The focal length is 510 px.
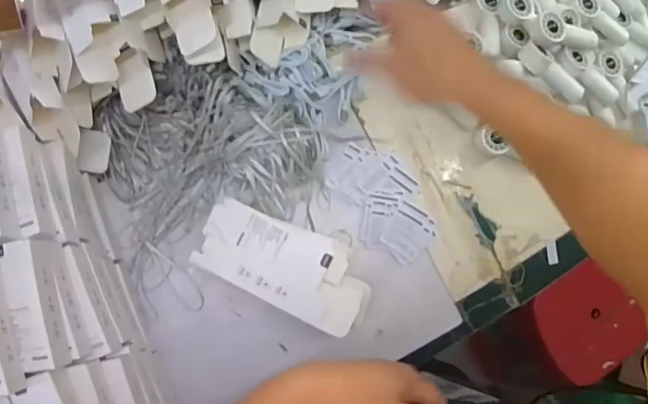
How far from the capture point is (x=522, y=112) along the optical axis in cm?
36.2

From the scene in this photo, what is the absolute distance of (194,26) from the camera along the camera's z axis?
1.814ft

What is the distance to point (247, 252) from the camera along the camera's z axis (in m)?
0.593

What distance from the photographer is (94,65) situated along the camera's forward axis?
520 millimetres

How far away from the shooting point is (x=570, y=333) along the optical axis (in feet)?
3.107

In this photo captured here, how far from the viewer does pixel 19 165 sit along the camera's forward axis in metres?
0.453

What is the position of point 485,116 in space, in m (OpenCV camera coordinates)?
(0.127, -0.066, 0.384)

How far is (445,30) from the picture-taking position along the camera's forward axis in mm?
406

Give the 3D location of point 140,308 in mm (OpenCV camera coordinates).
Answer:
(-241, 144, 633)

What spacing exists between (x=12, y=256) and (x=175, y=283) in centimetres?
26.8

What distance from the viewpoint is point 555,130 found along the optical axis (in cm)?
34.4

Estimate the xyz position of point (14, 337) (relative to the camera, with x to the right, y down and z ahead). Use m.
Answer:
(-0.277, 0.127, 0.386)

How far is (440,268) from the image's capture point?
0.661 metres
